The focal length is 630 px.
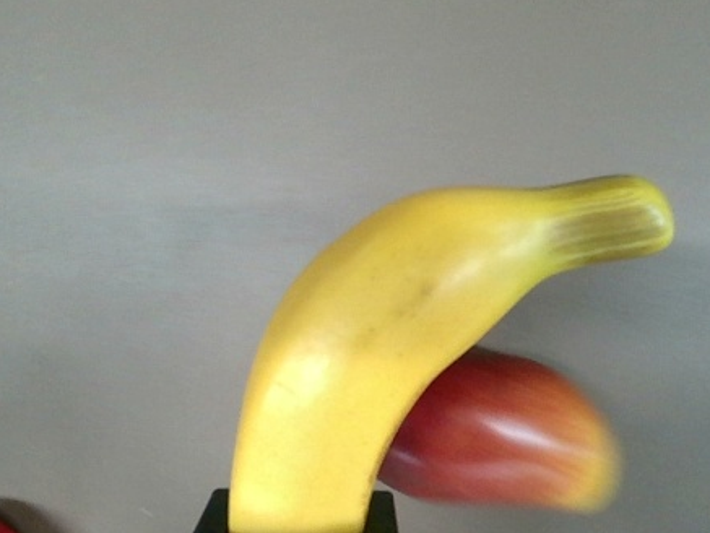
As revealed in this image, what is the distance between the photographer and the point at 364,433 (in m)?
0.126

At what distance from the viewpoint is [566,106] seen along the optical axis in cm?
28.5

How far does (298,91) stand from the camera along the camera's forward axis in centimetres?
29.1

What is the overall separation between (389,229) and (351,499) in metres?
0.057

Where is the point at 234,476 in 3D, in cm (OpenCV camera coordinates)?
(-2.6, 4.6, 13.4)

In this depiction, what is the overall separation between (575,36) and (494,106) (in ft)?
0.150

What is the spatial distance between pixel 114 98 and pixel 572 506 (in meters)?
0.271

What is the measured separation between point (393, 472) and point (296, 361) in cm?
13.9

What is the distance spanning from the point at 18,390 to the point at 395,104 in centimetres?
22.7

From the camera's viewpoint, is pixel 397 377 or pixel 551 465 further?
pixel 551 465

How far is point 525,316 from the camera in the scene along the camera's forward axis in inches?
11.34

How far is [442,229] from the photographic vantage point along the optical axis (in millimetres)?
128

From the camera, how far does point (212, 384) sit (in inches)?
11.64

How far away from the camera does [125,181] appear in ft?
0.970

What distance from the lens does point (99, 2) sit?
29.4cm

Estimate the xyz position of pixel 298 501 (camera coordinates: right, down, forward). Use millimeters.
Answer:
(-12, 48, 126)

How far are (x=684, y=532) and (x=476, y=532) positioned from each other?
9.6 cm

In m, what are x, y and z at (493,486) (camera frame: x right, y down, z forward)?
(0.054, 0.086, 0.242)

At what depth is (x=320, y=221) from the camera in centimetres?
29.2

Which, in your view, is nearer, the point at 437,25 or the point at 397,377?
the point at 397,377

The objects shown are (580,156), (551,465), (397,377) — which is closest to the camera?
(397,377)

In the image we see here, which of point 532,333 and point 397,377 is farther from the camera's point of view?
point 532,333

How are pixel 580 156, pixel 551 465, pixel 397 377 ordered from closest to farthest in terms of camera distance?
pixel 397 377 < pixel 551 465 < pixel 580 156
